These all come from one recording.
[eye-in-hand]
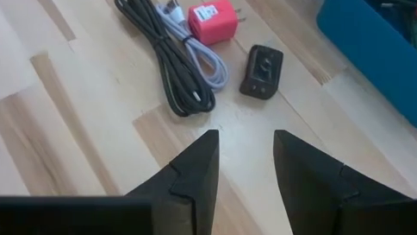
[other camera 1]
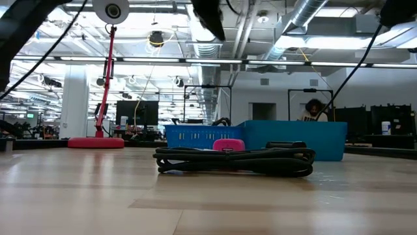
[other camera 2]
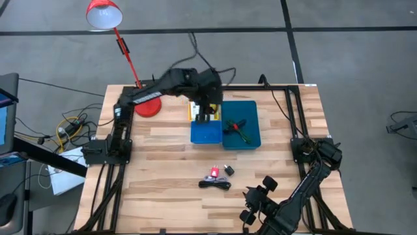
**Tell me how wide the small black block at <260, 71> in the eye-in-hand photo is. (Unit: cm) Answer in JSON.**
{"value_cm": 3.0}

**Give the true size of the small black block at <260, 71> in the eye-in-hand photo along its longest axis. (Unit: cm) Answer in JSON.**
{"value_cm": 4.8}

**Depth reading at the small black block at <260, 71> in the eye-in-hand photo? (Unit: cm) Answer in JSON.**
{"value_cm": 24.7}

